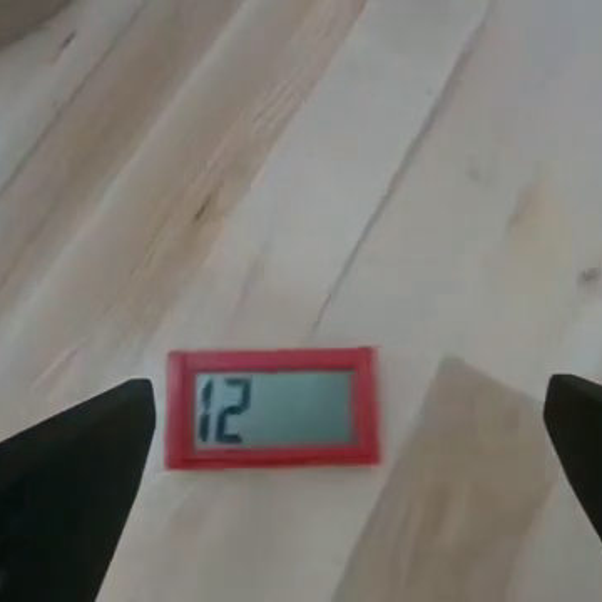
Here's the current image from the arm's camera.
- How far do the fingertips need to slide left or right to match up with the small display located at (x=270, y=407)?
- 0.9 in to the left
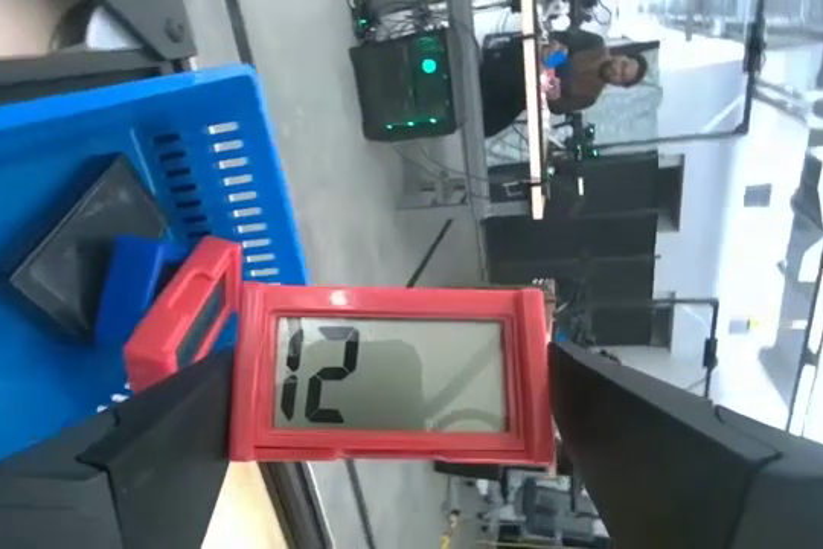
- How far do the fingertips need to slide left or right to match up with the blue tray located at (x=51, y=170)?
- 4.7 in to the left
